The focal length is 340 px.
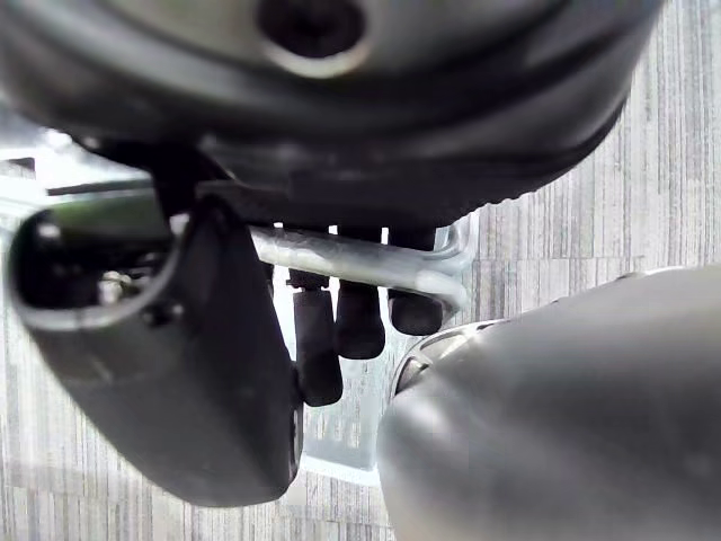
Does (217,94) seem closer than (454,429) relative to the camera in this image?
Yes

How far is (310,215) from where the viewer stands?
6.9 centimetres

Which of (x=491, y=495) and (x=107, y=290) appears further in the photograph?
(x=491, y=495)

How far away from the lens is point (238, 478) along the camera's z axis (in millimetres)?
68

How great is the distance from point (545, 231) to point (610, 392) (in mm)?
590

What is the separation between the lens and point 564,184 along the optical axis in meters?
0.583

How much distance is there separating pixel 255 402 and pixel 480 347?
0.070m

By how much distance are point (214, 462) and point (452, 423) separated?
5.7 cm

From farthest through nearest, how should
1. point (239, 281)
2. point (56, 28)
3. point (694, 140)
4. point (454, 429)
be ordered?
1. point (694, 140)
2. point (454, 429)
3. point (239, 281)
4. point (56, 28)

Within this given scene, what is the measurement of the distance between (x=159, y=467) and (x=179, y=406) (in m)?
0.019

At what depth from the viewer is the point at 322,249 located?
0.087m

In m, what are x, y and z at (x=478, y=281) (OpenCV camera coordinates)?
(0.199, 0.011, 0.604)

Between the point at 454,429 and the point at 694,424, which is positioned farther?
the point at 454,429

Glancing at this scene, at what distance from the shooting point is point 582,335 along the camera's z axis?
0.091 metres

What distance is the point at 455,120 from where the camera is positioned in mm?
49

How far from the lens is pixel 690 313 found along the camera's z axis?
0.256 ft

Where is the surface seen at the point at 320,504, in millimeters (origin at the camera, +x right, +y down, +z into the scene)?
(-82, 413, 612)

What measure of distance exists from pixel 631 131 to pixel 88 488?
1.213m

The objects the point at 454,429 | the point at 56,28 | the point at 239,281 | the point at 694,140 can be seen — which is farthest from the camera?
the point at 694,140

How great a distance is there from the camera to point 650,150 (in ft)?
1.890

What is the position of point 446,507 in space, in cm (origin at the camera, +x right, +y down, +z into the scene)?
(2.0, 5.7, 8.3)

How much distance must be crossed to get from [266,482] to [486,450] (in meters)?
0.050

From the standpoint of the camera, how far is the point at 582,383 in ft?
0.260
